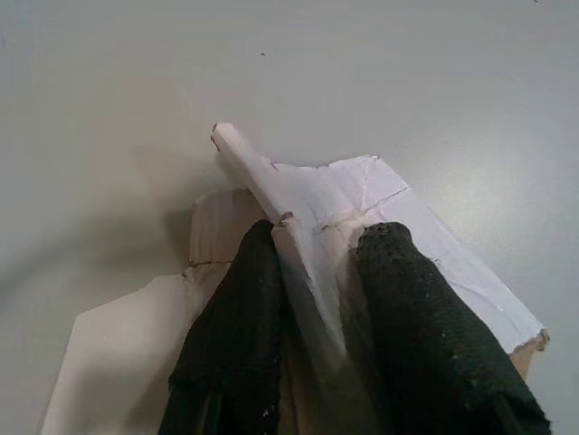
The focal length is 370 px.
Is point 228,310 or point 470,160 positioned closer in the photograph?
point 228,310

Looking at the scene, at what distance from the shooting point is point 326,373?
0.07 m

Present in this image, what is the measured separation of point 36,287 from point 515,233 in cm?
15.7

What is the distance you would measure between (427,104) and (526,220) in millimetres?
58

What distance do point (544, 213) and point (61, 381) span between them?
15.8 centimetres

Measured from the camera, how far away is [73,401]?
0.291 ft

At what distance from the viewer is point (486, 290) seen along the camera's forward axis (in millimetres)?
98

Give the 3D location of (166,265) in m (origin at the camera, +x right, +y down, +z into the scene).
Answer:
(-0.040, 0.015, 0.117)

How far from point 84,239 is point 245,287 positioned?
7.8 centimetres

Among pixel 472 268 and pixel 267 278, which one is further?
pixel 472 268

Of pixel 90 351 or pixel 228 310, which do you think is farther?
pixel 90 351

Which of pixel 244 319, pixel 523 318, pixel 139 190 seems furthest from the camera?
pixel 139 190

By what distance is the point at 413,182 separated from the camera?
13.6 cm

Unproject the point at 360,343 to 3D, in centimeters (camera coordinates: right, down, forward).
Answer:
(1.4, 2.5, 7.3)

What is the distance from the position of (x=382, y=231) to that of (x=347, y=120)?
0.07 m

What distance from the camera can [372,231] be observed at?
93mm

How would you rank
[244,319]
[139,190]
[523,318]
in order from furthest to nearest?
[139,190] > [523,318] > [244,319]

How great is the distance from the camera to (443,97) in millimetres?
150

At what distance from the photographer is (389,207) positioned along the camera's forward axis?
114mm

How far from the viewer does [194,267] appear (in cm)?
10.8

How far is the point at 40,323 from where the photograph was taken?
0.11 m

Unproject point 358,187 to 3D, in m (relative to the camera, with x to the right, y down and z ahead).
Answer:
(0.021, -0.010, 0.117)

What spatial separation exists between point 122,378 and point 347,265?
6.1 centimetres
